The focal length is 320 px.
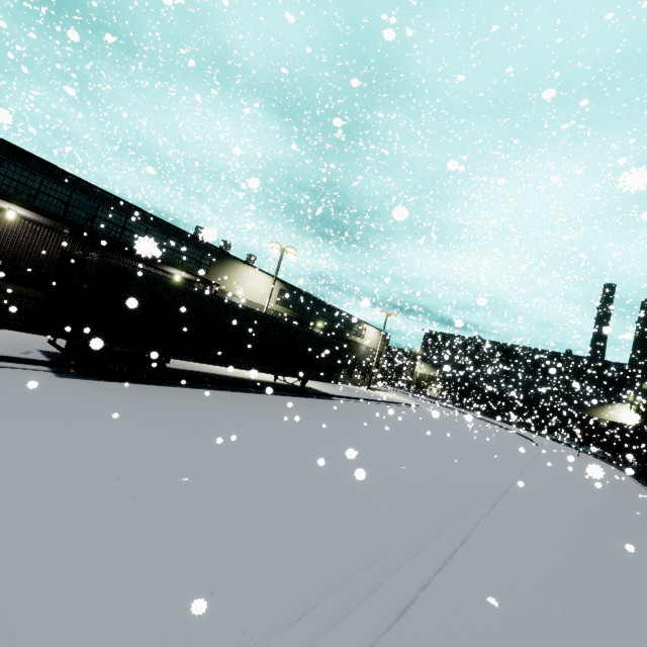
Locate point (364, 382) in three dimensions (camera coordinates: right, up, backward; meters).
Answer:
(5.42, -7.83, -42.81)

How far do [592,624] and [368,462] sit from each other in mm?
5857

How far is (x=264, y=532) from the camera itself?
472cm

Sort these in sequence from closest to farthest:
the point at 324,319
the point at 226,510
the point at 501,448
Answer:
the point at 226,510 → the point at 501,448 → the point at 324,319

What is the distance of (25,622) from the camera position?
8.56 feet

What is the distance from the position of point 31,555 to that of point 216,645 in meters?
2.08

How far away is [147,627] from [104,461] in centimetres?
342

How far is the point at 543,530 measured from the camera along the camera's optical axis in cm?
727

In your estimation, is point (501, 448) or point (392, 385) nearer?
point (501, 448)

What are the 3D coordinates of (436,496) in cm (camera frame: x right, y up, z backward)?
(290, -446, -832)

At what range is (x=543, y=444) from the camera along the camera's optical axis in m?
30.9

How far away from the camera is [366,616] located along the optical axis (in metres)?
3.26

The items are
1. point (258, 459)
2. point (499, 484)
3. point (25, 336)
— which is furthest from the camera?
point (25, 336)

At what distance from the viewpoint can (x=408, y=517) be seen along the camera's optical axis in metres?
6.63

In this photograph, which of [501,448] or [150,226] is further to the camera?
[501,448]

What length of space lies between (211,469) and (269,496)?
1.32 metres

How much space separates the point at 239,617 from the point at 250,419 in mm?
7873

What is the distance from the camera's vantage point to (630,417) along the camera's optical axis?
9.91 feet

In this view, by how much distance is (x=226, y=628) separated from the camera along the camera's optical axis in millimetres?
3037

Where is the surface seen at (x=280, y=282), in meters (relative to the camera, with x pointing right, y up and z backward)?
(-3.80, 3.62, -28.61)

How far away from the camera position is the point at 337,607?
3.58m

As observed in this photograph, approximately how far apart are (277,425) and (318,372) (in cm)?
893
